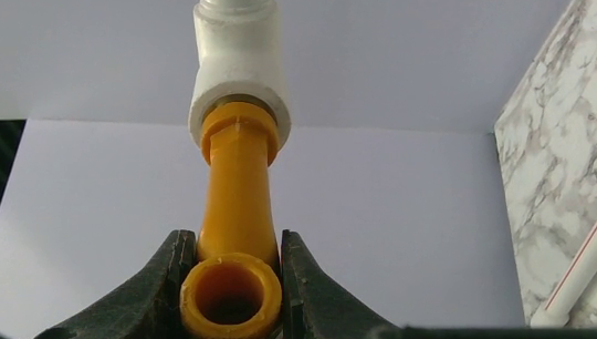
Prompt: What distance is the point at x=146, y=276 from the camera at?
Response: about 10.3 cm

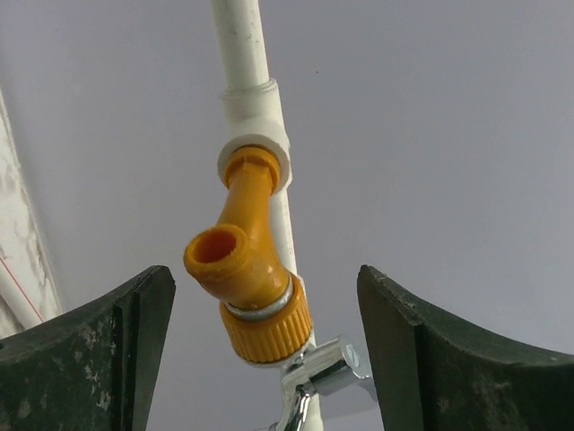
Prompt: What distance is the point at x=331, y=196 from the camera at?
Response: about 65.0 cm

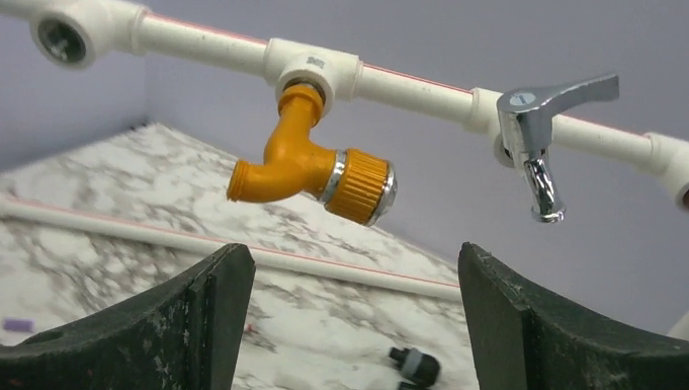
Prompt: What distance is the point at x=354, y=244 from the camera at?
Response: about 77.0 cm

